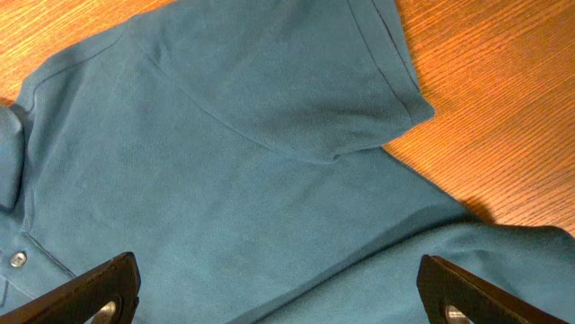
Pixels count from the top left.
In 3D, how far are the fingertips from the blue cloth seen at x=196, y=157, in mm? Looks like 175 mm.
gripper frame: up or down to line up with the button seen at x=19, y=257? Move down.
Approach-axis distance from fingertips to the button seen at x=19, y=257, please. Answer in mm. Approximately 125 mm.
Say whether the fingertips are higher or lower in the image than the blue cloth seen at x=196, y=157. In the image, the fingertips appear lower than the blue cloth seen at x=196, y=157.
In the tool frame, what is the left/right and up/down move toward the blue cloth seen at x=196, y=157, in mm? Go 76 mm left and 29 mm down.
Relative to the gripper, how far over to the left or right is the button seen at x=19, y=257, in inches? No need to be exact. From here, 9 in left.
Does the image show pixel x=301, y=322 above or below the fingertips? Pixel x=301, y=322 appears below the fingertips in the image.
